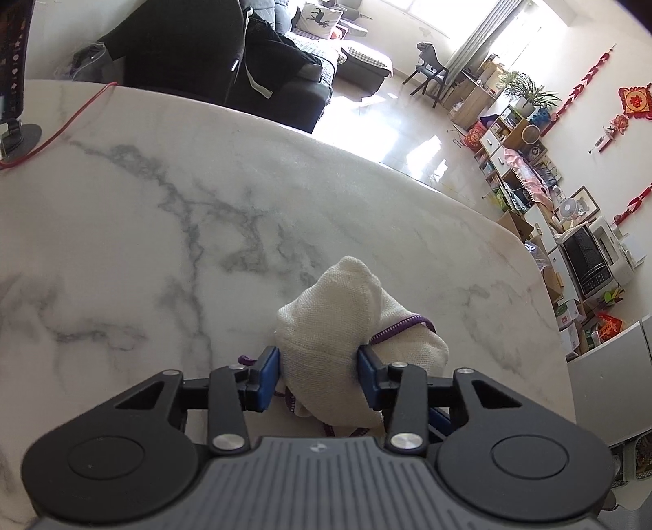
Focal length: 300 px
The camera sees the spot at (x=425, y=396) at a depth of 8 cm.
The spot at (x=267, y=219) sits 25 cm from the camera.
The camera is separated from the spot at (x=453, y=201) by 40 cm.
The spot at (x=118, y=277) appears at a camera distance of 17 cm.
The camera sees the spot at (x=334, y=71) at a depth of 185 cm.
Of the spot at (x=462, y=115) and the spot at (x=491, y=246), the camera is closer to the spot at (x=491, y=246).
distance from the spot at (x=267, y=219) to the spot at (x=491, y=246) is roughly 32 cm
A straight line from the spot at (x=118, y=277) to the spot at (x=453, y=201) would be 42 cm long.
